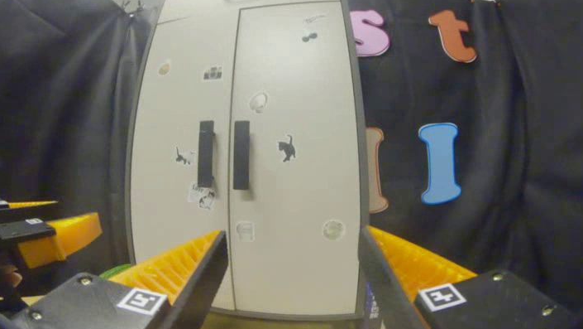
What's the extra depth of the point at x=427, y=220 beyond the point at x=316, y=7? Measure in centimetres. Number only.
30.8
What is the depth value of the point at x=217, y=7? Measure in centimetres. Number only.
54.7
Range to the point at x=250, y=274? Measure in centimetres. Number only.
46.3
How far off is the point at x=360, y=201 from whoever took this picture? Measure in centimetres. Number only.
46.7
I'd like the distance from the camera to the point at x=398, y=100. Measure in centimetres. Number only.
79.9
